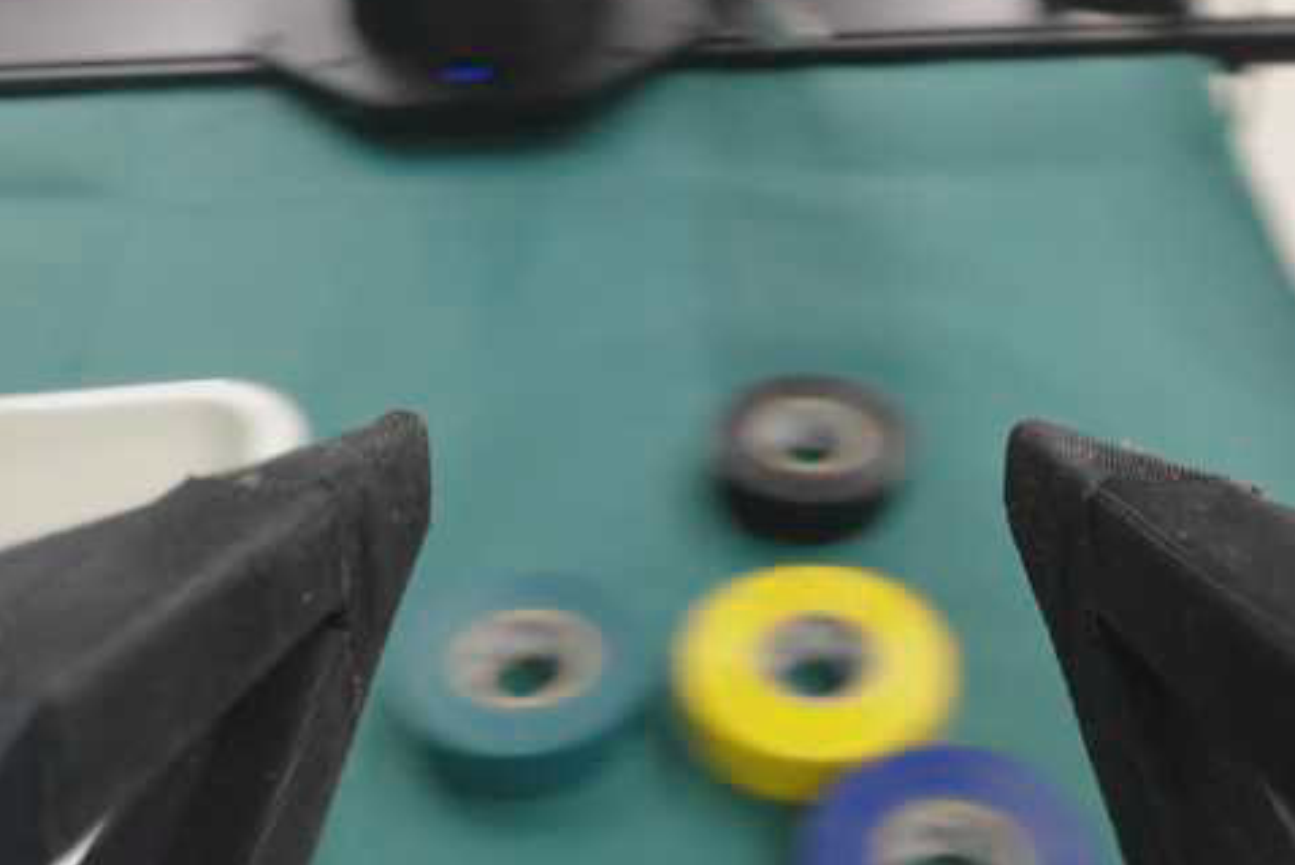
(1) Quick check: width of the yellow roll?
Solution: about 8.1 centimetres
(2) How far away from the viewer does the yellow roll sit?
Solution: about 51.5 centimetres
